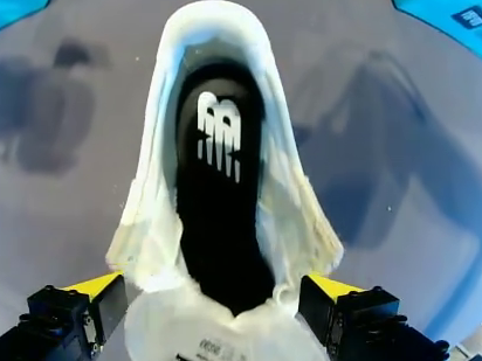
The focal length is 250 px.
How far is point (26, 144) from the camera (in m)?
0.195
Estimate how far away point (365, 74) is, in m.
0.193
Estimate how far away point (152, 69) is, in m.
0.189
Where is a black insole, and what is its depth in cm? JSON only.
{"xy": [219, 105], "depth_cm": 15.4}
